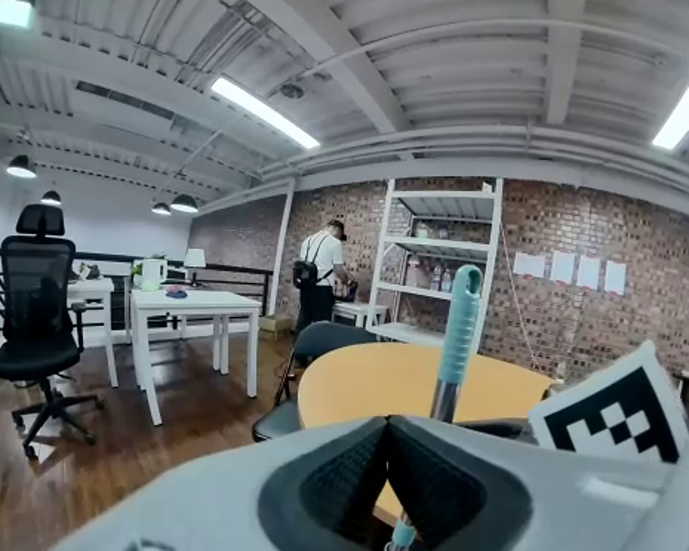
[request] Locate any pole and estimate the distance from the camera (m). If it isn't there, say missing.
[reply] [448, 368], 0.16 m
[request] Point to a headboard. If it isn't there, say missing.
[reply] missing
